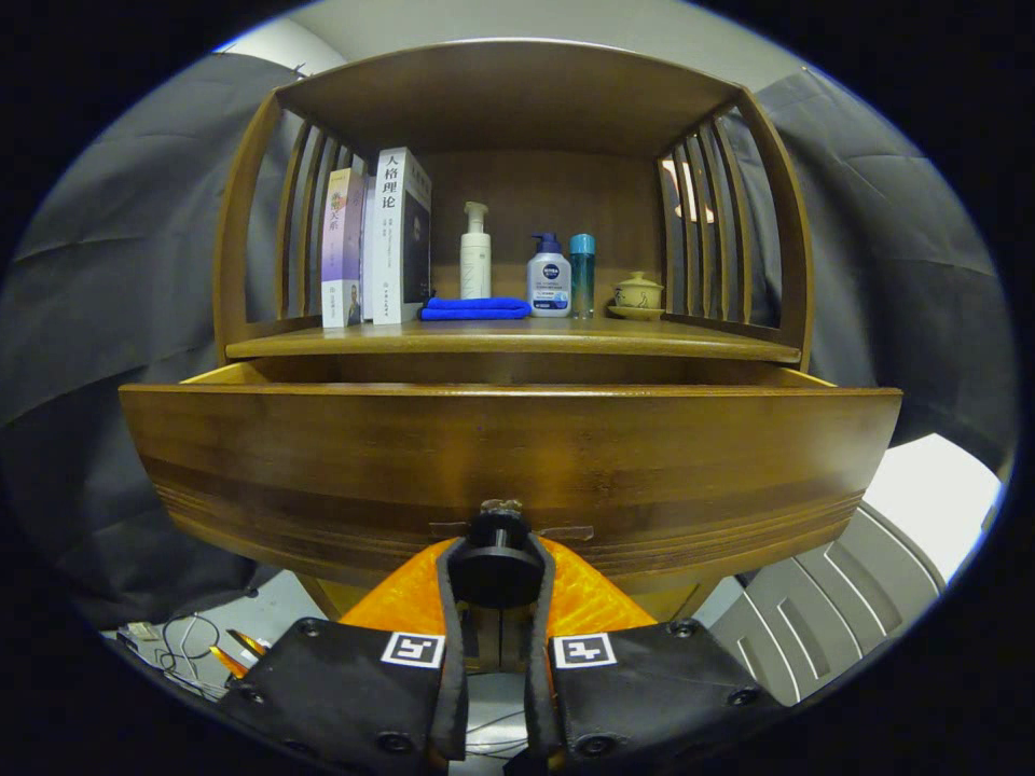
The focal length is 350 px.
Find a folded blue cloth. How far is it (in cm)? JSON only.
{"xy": [475, 308], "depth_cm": 41.5}
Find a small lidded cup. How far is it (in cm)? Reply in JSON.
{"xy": [637, 293], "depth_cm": 46.8}
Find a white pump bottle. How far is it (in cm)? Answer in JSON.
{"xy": [475, 253], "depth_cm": 44.6}
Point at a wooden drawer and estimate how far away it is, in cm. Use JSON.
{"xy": [508, 453], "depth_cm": 14.3}
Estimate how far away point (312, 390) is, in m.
0.141
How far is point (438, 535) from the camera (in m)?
0.158
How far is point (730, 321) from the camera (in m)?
0.350
